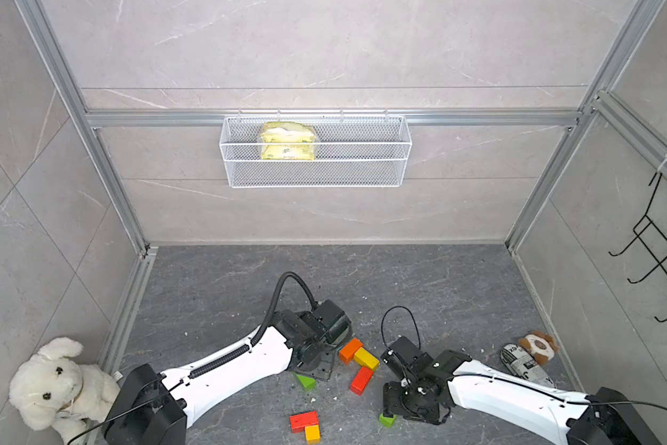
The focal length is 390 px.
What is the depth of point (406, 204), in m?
1.163
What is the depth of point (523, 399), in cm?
51.5
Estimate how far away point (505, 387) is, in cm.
54.1
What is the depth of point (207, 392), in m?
0.475
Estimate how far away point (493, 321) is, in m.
1.054
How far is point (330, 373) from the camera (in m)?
0.744
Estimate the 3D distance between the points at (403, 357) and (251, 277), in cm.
58.7
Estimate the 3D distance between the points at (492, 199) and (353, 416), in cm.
75.3
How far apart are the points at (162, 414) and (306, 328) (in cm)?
24.9
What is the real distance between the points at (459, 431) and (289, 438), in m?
0.379
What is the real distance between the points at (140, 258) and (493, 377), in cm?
109.7
